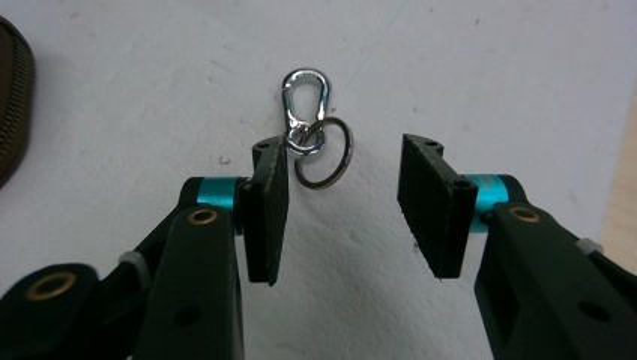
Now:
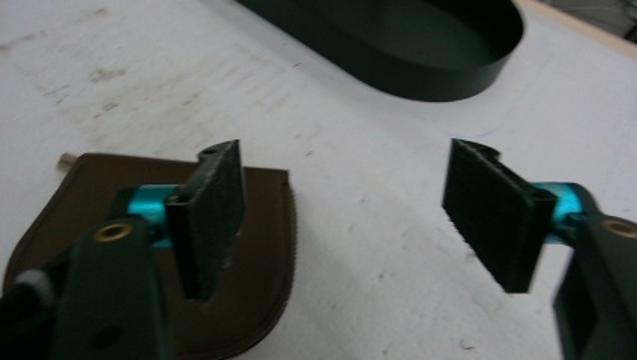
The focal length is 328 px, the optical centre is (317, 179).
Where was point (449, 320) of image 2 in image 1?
[212, 142]
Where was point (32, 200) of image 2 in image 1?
out of view
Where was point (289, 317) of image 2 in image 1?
[32, 169]
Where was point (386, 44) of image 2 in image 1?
out of view
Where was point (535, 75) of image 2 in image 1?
out of view
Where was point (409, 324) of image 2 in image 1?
[166, 153]
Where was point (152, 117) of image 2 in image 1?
out of view
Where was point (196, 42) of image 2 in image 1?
out of view
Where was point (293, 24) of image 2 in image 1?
out of view
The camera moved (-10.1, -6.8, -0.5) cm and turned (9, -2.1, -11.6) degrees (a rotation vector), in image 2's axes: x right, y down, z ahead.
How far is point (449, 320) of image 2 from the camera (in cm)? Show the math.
In image 1: (212, 142)
Lens distortion: small
Corrected for the turn = (212, 142) rotated by (-9, 2.1, 11.6) degrees = (230, 175)
Parallax in x = 230 − 449 = -219 px
Pixels from centre = 230 − 317 = -87 px
Depth = (focal length × move right − pixels from centre × move ahead) ÷ parallax = (328 × (-10.1) − (-87) × (-0.5)) ÷ (-219) = (-3312.8 − 43.5) ÷ (-219) = -3356.3 ÷ (-219) = 15.3 cm
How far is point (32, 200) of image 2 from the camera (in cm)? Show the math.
In image 1: out of view, so can't triangulate
Depth ≈ 16.5 cm
